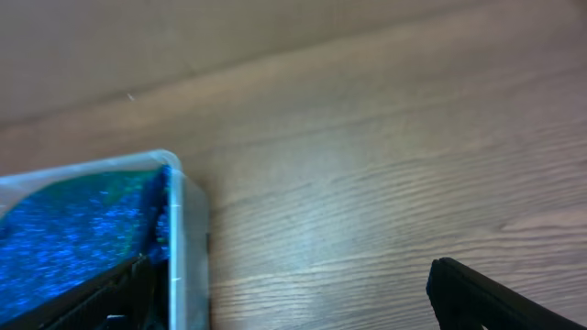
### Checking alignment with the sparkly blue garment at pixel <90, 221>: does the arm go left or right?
Left

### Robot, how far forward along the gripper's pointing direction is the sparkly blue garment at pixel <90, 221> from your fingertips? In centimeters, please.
21.0 cm

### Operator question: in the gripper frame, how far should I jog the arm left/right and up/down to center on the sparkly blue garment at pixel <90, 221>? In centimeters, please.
23.4 cm to the left; 13.2 cm down

